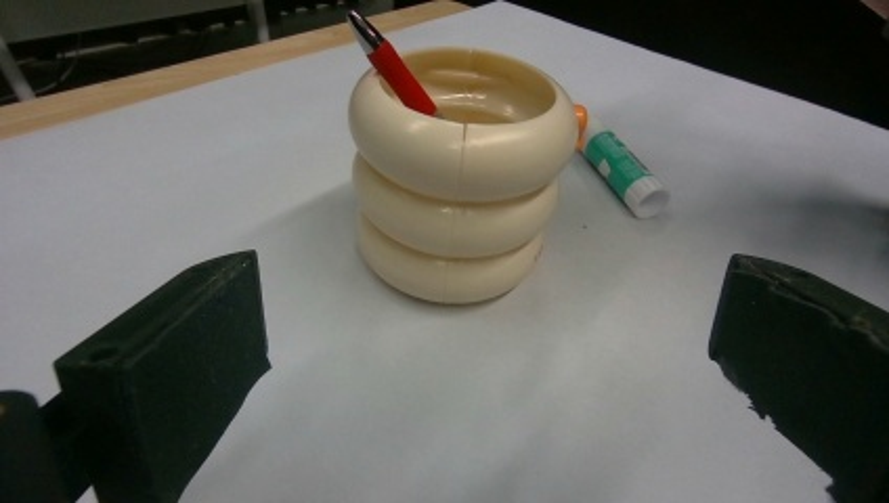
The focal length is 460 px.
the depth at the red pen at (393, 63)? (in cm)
19.3 cm
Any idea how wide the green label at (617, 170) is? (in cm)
2.2 cm
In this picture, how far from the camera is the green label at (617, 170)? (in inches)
12.2 in
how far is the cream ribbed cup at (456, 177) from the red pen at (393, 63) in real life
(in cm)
5.9 cm
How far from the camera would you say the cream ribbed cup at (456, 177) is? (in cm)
17.7 cm
